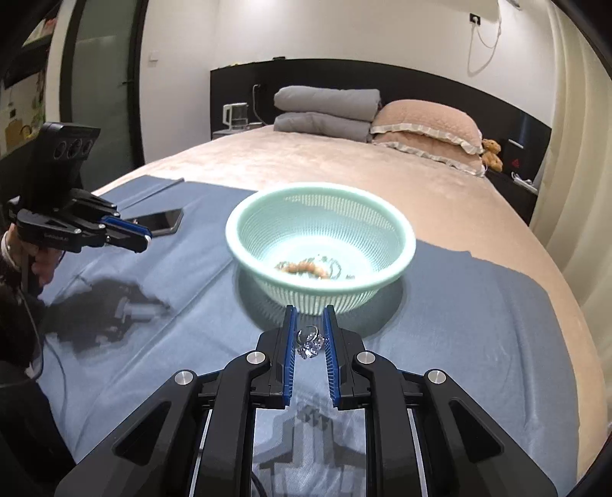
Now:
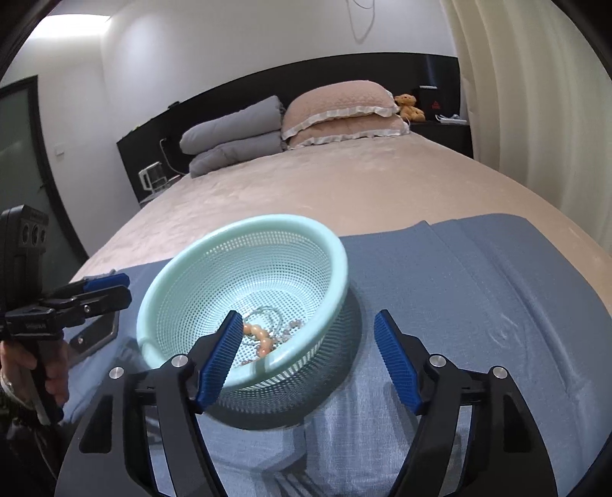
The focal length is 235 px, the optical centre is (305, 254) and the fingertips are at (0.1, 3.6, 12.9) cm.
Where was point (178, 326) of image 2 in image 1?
[251, 243]
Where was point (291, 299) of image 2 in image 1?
[352, 260]
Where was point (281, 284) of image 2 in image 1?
[347, 246]
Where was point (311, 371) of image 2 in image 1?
[353, 316]
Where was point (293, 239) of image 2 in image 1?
[375, 217]
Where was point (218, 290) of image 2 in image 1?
[292, 230]
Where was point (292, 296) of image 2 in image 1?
[354, 258]
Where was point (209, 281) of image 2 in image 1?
[287, 220]
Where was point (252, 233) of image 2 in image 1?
[338, 198]
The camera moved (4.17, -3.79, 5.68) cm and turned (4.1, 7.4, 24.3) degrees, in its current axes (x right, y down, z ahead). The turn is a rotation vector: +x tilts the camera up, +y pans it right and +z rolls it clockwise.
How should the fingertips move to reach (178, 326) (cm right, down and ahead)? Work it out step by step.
Same point in image 1: (251, 243)
Lens distortion: too large to triangulate
Depth ≈ 21.9 cm
Right of the camera ≈ -13.7 cm
Down from the camera ≈ 7.8 cm
Offset = (right, down, depth) - fingertips = (-13.7, 7.8, 21.9) - (0.1, 3.6, 12.9) = (-13.8, 4.2, 9.0) cm
If I closed now, would that point be between the fingertips? no
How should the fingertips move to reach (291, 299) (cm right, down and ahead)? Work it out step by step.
Same point in image 1: (352, 260)
Lens distortion: small
With the camera's turn undone = (352, 260) rotated by (-4.1, -7.4, -24.3) degrees = (324, 263)
Shift in y = 263 - 299 = -36 px
Pixels from centre = 263 - 254 = 9 px
Depth = (focal length * move down - pixels from centre * move ahead) / shift = (235 * (-3.79) - 9 * 5.68) / (-36) = (-890.65 - 51.12) / (-36) = -941.77 / (-36) = 26.2 cm
Right of the camera = (x - centre x) * depth / focal length = (291 - 305) * 26.2 / 235 = -1.6 cm
Down from the camera = (y - centre y) * depth / focal length = (299 - 254) * 26.2 / 235 = 5.0 cm
Offset = (right, down, depth) - fingertips = (-1.6, 5.0, 26.2) - (0.1, 3.6, 12.9) = (-1.7, 1.4, 13.3) cm
If I closed now, would that point be between the fingertips? no
